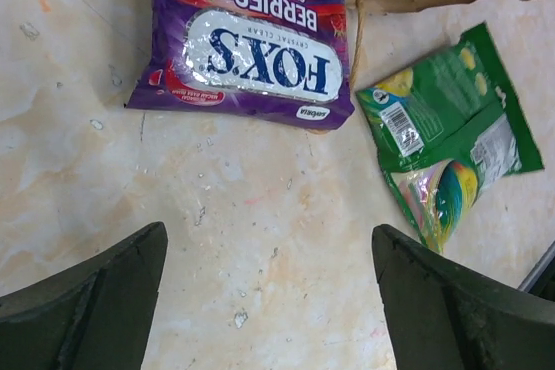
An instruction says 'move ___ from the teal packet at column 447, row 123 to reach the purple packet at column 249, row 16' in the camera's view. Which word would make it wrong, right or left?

right

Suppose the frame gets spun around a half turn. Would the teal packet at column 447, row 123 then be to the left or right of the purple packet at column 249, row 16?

left

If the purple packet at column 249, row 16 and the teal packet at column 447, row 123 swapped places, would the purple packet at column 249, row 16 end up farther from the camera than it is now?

yes

